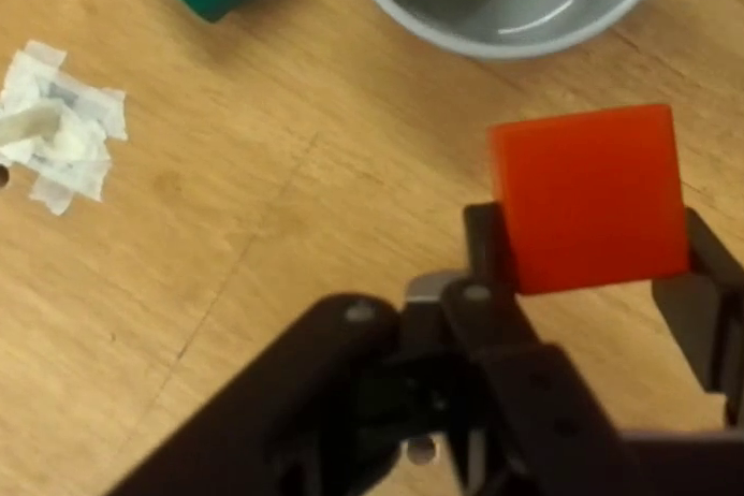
[request] Looking at the orange-red cube-shaped block near [591, 202], how wide is it? Report lengths in mm.
[reply] I'd say 32 mm.
